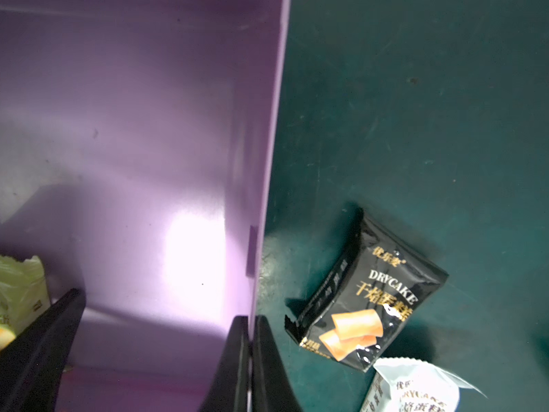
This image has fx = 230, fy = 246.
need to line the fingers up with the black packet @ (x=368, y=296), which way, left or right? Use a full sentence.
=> To grasp the black packet @ (x=368, y=296), the jaws have to slide right.
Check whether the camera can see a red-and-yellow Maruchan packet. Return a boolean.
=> false
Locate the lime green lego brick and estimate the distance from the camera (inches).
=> I can't find the lime green lego brick in this picture.
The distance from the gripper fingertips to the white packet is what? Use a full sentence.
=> The distance from the fingertips to the white packet is 4.4 in.
